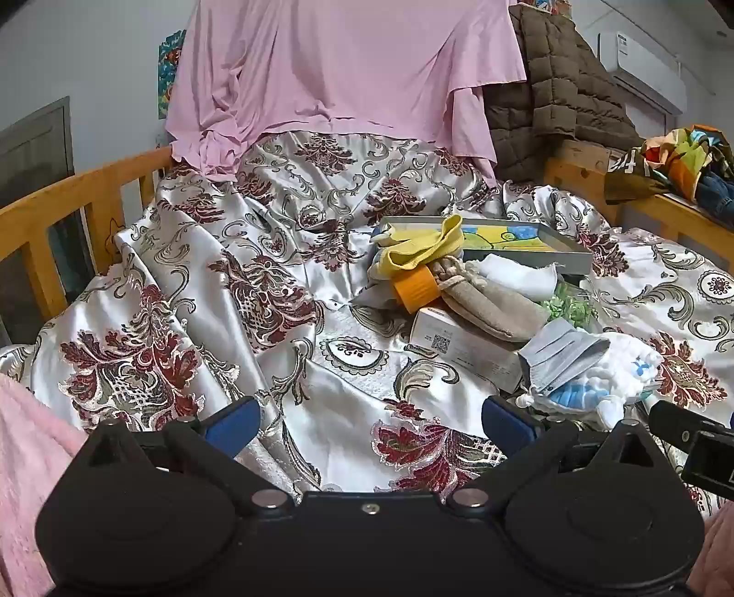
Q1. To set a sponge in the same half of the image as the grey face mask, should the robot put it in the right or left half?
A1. right

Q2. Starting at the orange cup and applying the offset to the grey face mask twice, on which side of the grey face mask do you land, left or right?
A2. right

